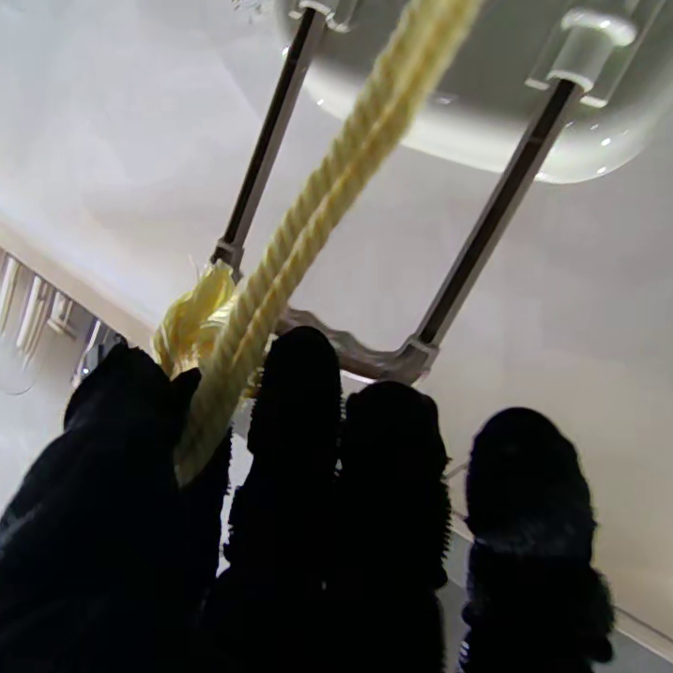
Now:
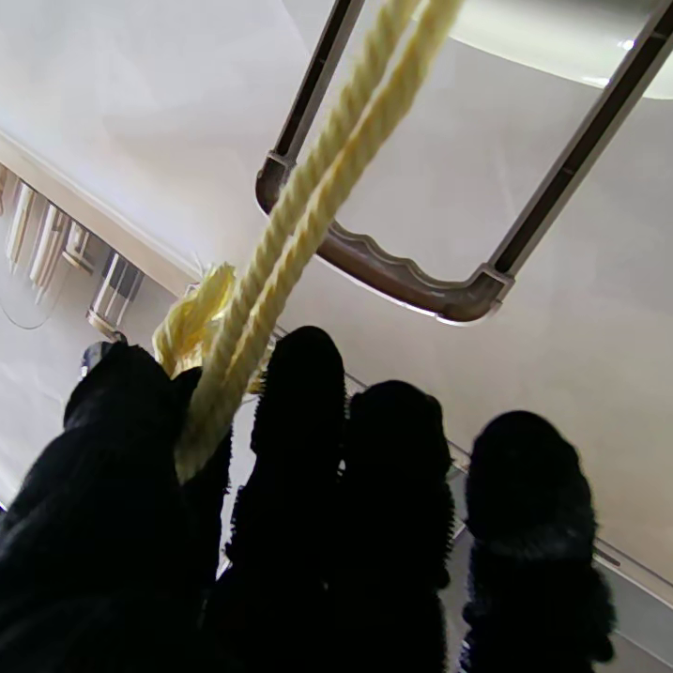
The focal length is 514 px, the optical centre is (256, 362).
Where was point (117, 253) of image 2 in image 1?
[99, 320]
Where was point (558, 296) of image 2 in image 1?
[510, 347]
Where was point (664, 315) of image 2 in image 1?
[609, 363]
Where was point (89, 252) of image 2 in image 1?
[72, 319]
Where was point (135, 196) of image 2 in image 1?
[115, 265]
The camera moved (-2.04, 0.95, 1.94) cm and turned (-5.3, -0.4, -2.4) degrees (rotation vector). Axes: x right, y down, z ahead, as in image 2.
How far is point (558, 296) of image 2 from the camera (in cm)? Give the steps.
Match in image 1: (510, 347)
Lens distortion: small
Without the rotation = (510, 347) rotated by (5.3, 0.4, 2.4) degrees = (517, 310)
Shift in x = 517 - 558 = -41 px
Pixels from centre = 517 - 256 = 261 px
Depth = (focal length × move right - pixels from centre × move ahead) / shift = (514 × (-2.04) - 261 × 1.94) / (-41) = (-1048.56 - 506.34) / (-41) = -1554.9 / (-41) = 37.9 cm
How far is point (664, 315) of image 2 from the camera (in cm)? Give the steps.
Match in image 1: (609, 363)
Lens distortion: small
Without the rotation = (609, 363) rotated by (5.3, 0.4, 2.4) degrees = (616, 330)
Shift in x = 616 - 664 = -48 px
Pixels from centre = 616 - 256 = 360 px
Depth = (focal length × move right - pixels from centre × move ahead) / shift = (514 × (-2.04) - 360 × 1.94) / (-48) = (-1048.56 - 698.4) / (-48) = -1746.96 / (-48) = 36.4 cm
